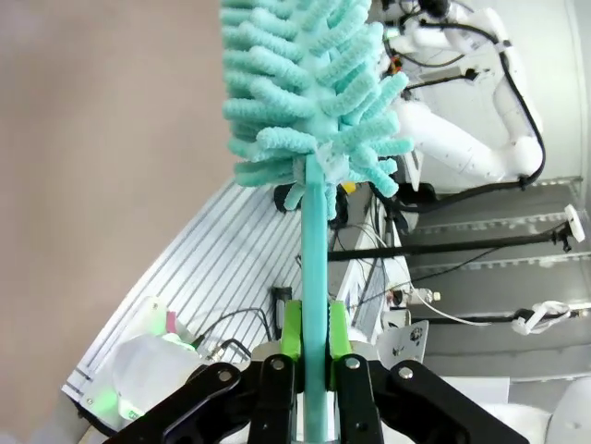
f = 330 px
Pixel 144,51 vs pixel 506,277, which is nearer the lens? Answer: pixel 144,51
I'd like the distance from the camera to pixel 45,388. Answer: about 26.3 cm
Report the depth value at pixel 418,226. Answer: about 369.4 cm
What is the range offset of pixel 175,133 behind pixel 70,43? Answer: about 15.6 cm
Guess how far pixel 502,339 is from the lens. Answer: about 224.7 cm
